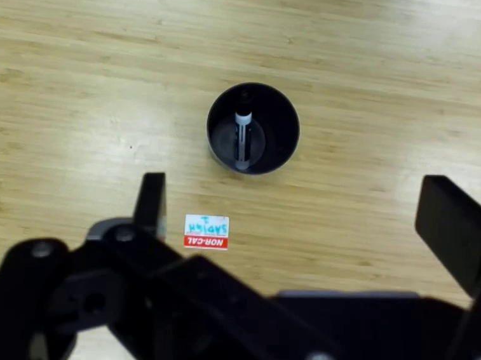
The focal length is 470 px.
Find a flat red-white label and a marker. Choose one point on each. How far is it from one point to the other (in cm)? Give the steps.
Flat red-white label: pixel (206, 232), depth ~ 54.7 cm
Marker: pixel (242, 141), depth ~ 50.2 cm
Difference across the image ~ 11.5 cm
Depth difference = 54.7 - 50.2 = 4.5 cm
Straight-line distance = sqrt(difference across the image**2 + depth difference**2) = sqrt(11.5**2 + 4.5**2) = 12.3 cm
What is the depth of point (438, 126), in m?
0.578
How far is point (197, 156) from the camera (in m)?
0.557
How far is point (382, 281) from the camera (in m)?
0.552
